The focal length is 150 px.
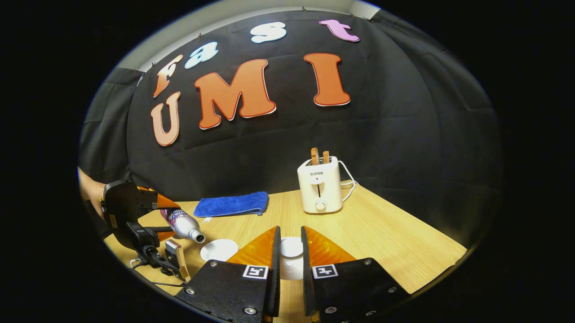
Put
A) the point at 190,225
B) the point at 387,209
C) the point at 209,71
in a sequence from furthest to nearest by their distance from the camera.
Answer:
the point at 209,71
the point at 387,209
the point at 190,225

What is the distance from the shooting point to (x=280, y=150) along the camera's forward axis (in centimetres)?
57.2

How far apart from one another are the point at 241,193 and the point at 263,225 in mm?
301

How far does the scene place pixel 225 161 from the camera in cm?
58.9

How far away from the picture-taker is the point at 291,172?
598 mm

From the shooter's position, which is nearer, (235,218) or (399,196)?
(235,218)

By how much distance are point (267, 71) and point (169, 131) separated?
58.7 centimetres

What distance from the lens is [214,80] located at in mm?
485

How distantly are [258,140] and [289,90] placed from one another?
262 mm

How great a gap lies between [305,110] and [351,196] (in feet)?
1.31

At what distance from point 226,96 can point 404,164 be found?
2.743ft

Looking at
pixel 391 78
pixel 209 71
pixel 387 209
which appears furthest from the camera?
pixel 209 71

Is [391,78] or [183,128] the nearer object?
[391,78]

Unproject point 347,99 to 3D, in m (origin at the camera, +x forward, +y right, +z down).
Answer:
(0.477, 0.236, -0.295)

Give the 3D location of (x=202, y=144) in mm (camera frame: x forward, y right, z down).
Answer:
(567, -393, -111)

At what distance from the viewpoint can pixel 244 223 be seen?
1.325 ft

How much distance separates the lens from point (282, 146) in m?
0.57

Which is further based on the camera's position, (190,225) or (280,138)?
(280,138)

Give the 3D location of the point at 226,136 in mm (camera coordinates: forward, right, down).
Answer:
(559, -263, -142)

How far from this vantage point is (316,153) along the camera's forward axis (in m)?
0.46

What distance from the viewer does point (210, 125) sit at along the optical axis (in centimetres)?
54.5

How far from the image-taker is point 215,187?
0.63 m

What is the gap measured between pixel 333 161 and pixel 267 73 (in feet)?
1.55
